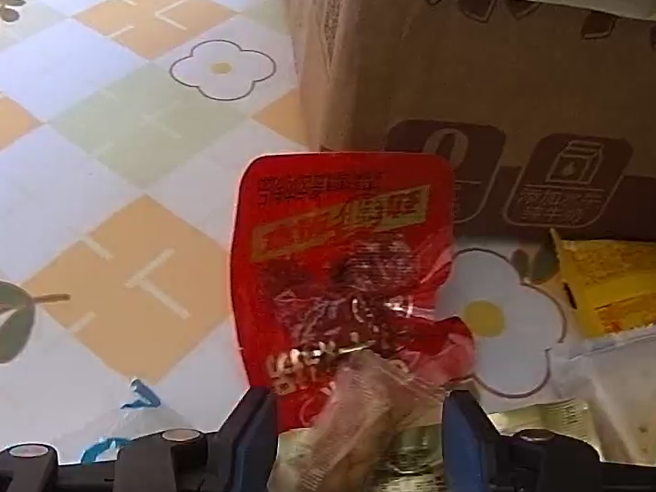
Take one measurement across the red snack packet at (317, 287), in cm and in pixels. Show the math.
Real span ~ 6.3 cm
Edge pixels: (231, 298), (449, 272)
Span in pixels = sqrt((449 - 231)**2 + (298 - 272)**2) = 220 px
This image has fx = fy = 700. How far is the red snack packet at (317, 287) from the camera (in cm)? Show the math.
Depth = focal length * real span / span in pixels = 700 * 6.3 / 220 = 20.0 cm
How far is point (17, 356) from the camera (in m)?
0.18
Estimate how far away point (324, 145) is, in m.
0.20
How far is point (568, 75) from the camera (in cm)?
18.1
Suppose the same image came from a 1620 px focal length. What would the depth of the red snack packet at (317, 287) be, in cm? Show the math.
Depth = focal length * real span / span in pixels = 1620 * 6.3 / 220 = 46.4 cm
